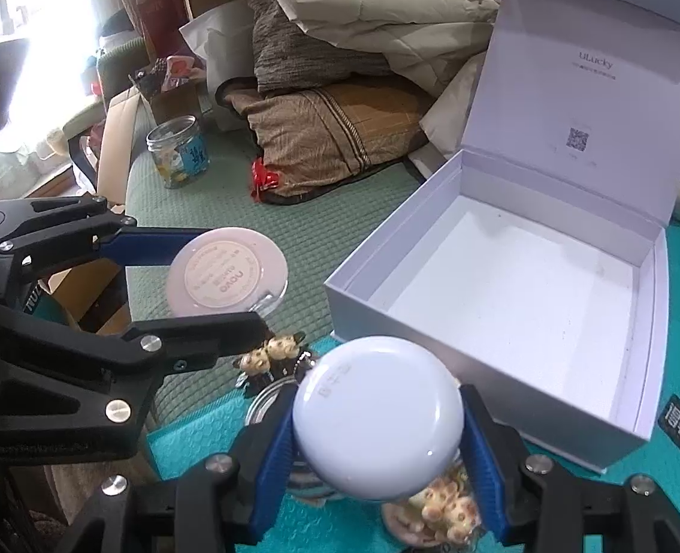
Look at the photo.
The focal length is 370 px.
the spot at <319, 512> or the spot at <168, 38> nearer to camera
(A) the spot at <168, 38>
(B) the spot at <319, 512>
=> B
Give the depth of the spot at <187, 6> relative to the camera.
(A) 45.0 cm
(B) 92.5 cm
=> A
Which is nearer in depth, the spot at <381, 159> or the spot at <386, 552>?
(A) the spot at <386, 552>
(B) the spot at <381, 159>
=> A
I'd like to know which is nearer the camera: the spot at <319, 315> or the spot at <146, 38>.
(A) the spot at <146, 38>
(B) the spot at <319, 315>
=> B
